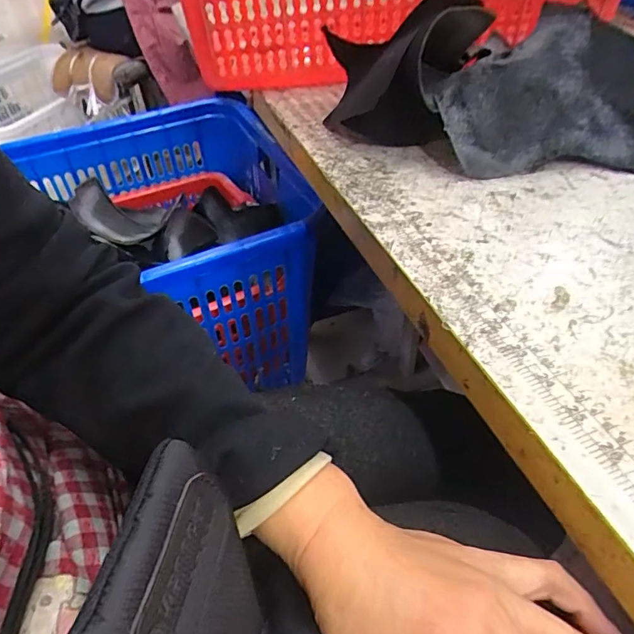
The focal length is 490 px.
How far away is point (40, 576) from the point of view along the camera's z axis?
239 mm

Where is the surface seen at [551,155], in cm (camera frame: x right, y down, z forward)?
(21.4, -14.7, 45.8)

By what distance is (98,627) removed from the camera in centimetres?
13.3

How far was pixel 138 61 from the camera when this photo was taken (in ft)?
4.646

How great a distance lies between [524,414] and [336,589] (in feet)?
0.468

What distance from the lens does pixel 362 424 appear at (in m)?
0.416

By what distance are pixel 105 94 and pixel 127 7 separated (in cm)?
23.9

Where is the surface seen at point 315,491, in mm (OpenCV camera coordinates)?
(-1, 90, 249)

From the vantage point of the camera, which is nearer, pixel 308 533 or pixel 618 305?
pixel 308 533

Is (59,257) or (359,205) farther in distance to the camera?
(359,205)

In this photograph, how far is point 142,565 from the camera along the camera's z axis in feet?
0.498

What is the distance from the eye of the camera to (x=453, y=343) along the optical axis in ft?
1.088

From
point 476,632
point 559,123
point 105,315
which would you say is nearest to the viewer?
point 476,632

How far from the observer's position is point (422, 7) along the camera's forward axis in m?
0.449

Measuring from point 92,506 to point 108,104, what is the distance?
1474 mm

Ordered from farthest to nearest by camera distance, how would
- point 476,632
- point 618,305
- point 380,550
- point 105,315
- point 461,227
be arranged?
point 461,227, point 618,305, point 105,315, point 380,550, point 476,632

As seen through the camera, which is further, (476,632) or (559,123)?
(559,123)

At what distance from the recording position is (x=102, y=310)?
26.7cm

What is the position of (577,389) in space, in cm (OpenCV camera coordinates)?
(15.2, 4.3, 29.1)

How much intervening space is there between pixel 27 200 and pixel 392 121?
34.4 cm

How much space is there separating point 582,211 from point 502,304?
142 mm

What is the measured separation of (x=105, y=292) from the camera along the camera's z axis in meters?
0.270

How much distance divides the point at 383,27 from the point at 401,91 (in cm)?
23.3
